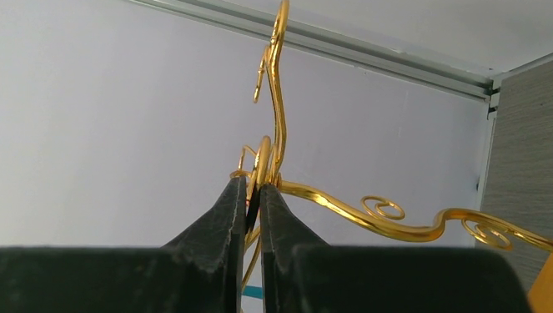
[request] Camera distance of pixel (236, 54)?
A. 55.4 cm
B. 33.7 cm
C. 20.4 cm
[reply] A.
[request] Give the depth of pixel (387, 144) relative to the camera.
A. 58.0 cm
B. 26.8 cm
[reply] A.
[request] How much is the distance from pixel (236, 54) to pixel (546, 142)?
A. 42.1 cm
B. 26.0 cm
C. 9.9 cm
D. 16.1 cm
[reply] A.
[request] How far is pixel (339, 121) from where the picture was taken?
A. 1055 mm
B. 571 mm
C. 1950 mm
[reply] B.
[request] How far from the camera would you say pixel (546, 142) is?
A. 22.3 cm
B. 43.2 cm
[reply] B.
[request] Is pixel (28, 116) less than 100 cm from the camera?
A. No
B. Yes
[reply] B.
